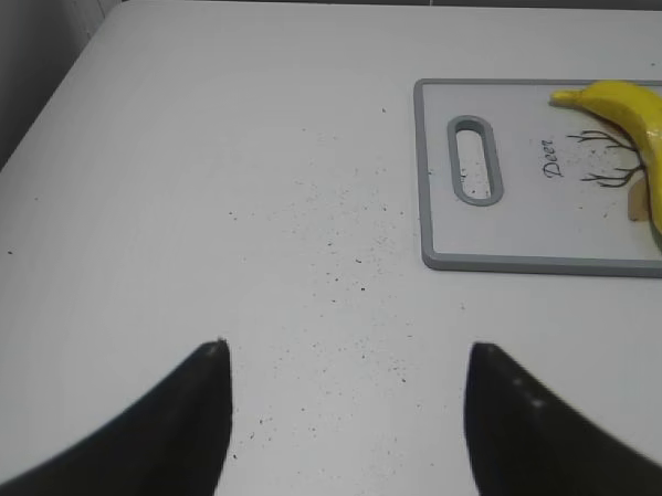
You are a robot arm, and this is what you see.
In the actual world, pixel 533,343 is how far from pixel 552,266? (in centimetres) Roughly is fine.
6
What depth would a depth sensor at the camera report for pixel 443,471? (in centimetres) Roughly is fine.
31
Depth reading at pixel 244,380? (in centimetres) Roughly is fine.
34
